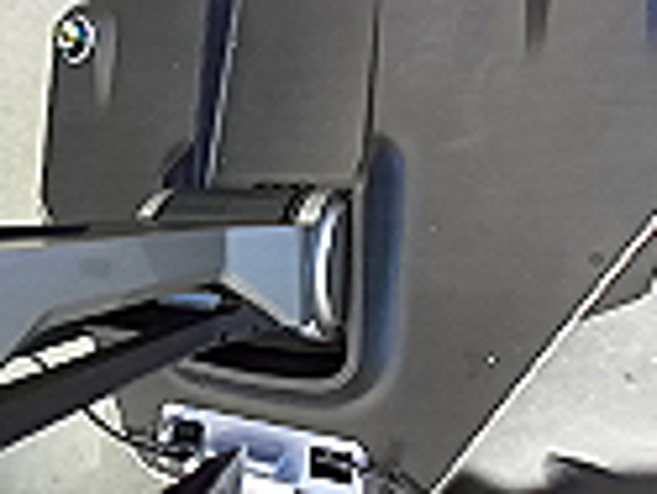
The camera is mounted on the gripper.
(1) Estimate depth: the point at (365, 260). Use centimetres.
Solution: approx. 37.4cm
(2) How much distance separates the camera from the point at (586, 433)? Use centimetres.
Solution: approx. 62.6cm
(3) In this picture, how far from the camera is the point at (291, 191)? Use centimetres.
Solution: approx. 36.7cm
(4) Give the depth of the point at (181, 338) relative to the camera. Use centimetres.
Solution: approx. 23.8cm
(5) what is distance of the point at (491, 123) to the camera
Use centimetres.
Solution: approx. 38.0cm
(6) how far away is the point at (97, 60) from the camera in this shot
Use centimetres.
Solution: approx. 54.7cm
(7) Quick one: depth of the point at (517, 233)? Use centimetres.
Solution: approx. 36.7cm
